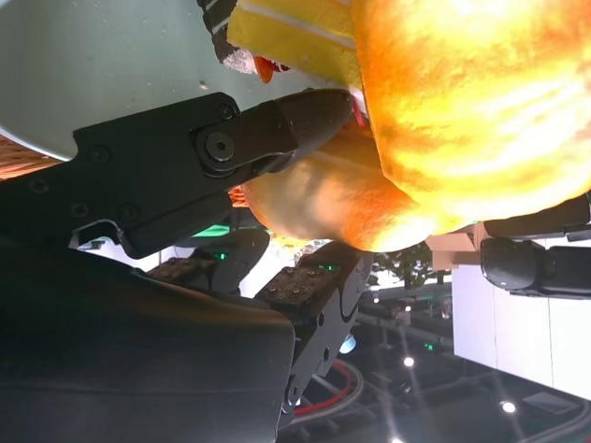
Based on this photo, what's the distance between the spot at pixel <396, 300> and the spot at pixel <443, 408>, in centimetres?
185.4 centimetres
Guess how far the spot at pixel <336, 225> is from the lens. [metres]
0.120 metres
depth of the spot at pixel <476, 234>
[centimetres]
210.9 centimetres
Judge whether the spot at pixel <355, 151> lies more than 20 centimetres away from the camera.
no
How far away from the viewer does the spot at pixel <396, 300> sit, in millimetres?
5921 millimetres
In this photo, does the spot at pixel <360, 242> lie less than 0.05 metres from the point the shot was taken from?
no
